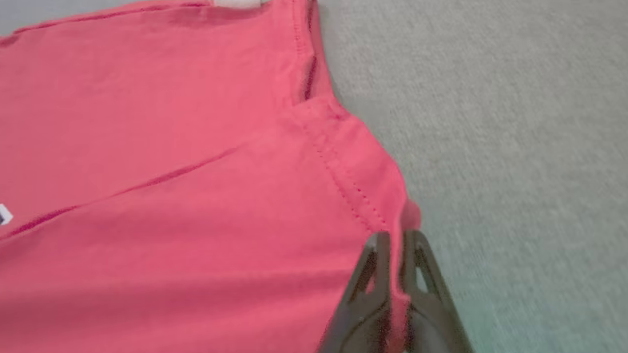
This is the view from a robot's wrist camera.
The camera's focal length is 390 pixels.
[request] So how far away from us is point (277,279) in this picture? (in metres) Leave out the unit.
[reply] 0.127
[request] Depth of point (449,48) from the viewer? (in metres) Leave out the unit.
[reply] 0.219
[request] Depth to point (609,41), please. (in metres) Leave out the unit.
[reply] 0.214
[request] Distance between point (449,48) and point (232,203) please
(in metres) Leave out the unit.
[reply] 0.149
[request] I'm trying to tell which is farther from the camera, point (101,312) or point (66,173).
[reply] point (66,173)
